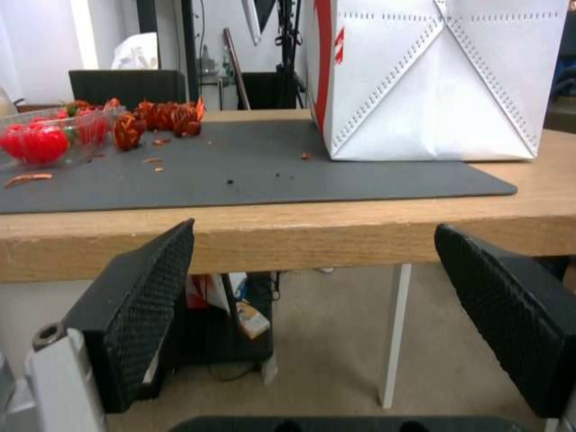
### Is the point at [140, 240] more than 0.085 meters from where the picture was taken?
Yep

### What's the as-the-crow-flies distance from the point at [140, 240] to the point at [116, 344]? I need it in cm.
They're about 10.1 centimeters apart.

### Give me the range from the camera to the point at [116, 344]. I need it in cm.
Roughly 6.9 centimeters from the viewpoint.

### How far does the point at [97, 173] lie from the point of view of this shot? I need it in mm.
It's roughly 260 millimeters from the lens.

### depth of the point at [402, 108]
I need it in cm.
Close to 26.3 centimeters.

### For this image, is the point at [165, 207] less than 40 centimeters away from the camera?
Yep

